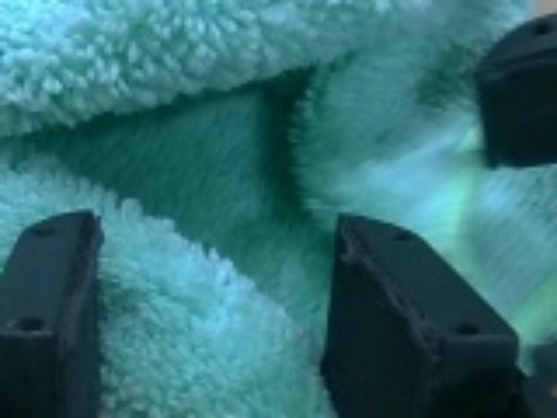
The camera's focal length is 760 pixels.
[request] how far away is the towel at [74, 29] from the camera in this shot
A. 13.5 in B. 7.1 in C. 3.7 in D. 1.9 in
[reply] C. 3.7 in
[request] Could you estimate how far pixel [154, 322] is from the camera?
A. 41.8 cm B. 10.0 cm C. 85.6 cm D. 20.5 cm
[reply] B. 10.0 cm
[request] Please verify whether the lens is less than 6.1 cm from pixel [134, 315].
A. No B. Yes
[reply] A. No
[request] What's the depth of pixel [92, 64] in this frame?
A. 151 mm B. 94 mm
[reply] B. 94 mm
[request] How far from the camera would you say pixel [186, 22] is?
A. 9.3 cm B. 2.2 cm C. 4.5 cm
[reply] A. 9.3 cm
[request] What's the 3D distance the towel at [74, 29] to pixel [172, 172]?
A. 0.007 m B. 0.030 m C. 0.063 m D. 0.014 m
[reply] B. 0.030 m
